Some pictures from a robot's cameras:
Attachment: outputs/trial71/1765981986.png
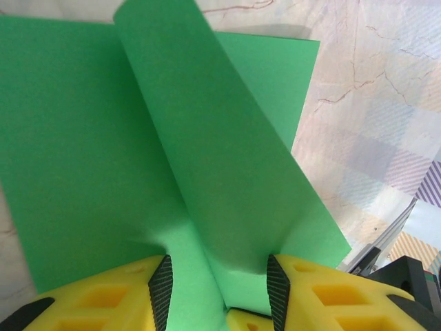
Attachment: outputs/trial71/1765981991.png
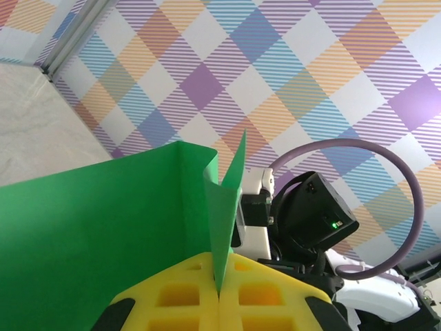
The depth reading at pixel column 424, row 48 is 57.7 cm.
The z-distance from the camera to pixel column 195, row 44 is 68.8 cm.
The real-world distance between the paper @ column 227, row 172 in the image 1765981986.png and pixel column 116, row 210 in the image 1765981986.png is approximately 3.1 cm.
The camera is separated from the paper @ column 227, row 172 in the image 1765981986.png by 7.4 cm.
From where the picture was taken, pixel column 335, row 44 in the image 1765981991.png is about 61.5 cm away.
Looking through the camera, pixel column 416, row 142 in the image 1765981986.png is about 30.4 cm away.
